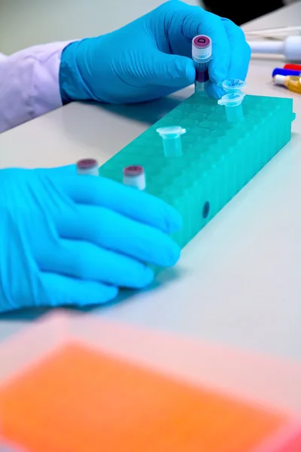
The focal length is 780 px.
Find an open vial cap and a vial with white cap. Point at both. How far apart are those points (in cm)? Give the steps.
Open vial cap: pixel (171, 132), depth ≈ 45.4 cm
Vial with white cap: pixel (202, 60), depth ≈ 52.9 cm
Gap in the image plane ≈ 6.2 cm
Depth gap = 52.9 - 45.4 = 7.5 cm
Total distance = √(gap in the image plane² + depth gap²) = √(6.2² + 7.5²) = 9.7 cm
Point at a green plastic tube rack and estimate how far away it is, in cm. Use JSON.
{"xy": [206, 155], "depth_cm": 45.7}
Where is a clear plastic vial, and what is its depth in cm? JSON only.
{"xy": [171, 140], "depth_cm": 46.3}
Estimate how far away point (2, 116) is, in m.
0.676
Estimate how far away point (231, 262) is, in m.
0.416
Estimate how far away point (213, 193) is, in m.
0.451
